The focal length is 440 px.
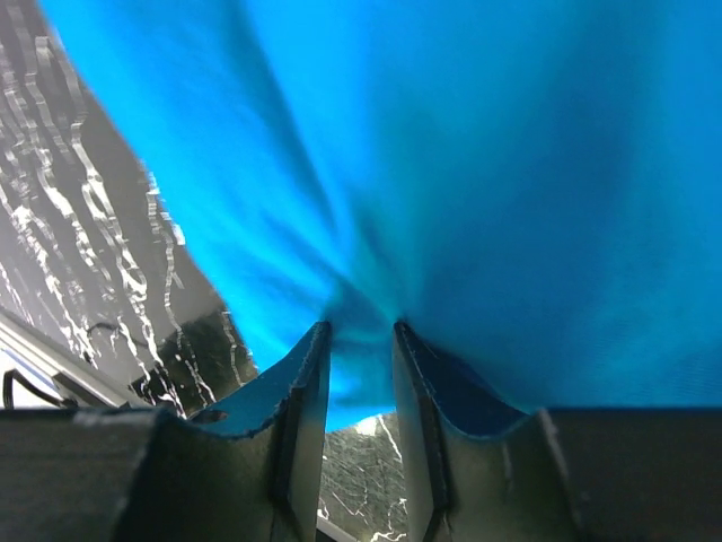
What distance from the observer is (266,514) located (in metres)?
0.063

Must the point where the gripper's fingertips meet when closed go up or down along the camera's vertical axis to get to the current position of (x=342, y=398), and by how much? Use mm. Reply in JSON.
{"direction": "down", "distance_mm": 27}

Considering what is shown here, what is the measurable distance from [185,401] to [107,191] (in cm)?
15.8

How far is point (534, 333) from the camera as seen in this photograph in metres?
0.120

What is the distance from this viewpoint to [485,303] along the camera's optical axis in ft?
0.409

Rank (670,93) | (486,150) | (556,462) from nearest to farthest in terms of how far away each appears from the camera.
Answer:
(556,462)
(670,93)
(486,150)

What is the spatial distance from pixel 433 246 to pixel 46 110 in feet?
0.809

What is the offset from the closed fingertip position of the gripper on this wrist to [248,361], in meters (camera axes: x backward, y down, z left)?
(-0.093, 0.028, 0.062)

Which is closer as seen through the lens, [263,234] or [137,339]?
[263,234]

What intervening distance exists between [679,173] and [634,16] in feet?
0.102

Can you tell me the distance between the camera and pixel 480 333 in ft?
0.425

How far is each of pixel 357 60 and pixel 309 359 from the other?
0.239 feet

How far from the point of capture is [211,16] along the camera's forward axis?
0.380ft

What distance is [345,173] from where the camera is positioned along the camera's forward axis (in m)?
0.122

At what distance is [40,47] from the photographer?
221 millimetres

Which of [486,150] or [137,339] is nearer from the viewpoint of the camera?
[486,150]

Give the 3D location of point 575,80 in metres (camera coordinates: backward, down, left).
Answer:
(-0.090, -0.040, -0.043)

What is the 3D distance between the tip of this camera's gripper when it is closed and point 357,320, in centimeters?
0.5

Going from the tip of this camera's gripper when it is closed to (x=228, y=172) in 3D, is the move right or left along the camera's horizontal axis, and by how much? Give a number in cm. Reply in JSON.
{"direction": "left", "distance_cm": 4.1}

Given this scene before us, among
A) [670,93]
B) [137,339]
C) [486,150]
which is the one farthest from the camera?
[137,339]

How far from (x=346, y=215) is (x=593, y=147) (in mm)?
65

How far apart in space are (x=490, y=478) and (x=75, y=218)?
0.323 meters

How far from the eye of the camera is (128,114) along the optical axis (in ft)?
0.474

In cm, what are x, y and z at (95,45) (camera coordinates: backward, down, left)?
(-13.4, -7.0, 8.3)

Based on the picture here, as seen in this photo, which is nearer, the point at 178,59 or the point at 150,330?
the point at 178,59

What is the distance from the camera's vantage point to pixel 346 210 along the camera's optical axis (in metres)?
0.127

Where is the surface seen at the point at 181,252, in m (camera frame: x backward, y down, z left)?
(-0.232, -0.012, 0.097)
